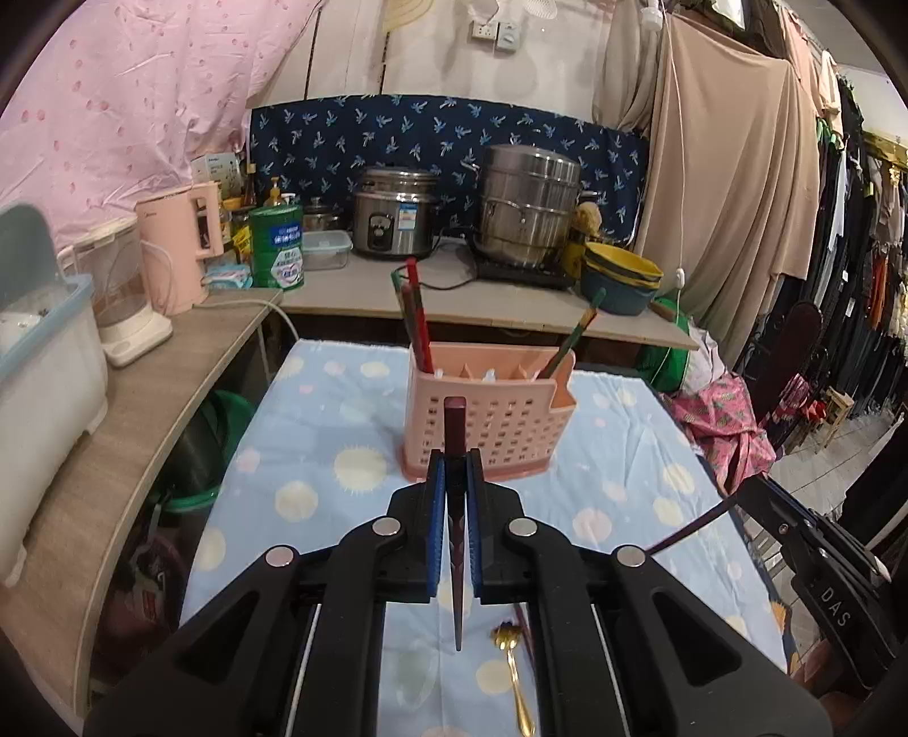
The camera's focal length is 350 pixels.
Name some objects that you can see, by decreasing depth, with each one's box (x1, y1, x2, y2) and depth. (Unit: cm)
- yellow plastic basin: [586, 241, 664, 282], 94.0 cm
- silver rice cooker: [353, 167, 438, 259], 84.5 cm
- clear plastic container: [302, 231, 352, 272], 79.4 cm
- stainless steel steamer pot: [477, 145, 581, 268], 77.6 cm
- green plastic bucket: [148, 390, 255, 515], 67.1 cm
- green can: [250, 205, 304, 290], 65.2 cm
- pink electric kettle: [136, 182, 224, 316], 46.1 cm
- pink plastic basket: [402, 343, 576, 480], 35.1 cm

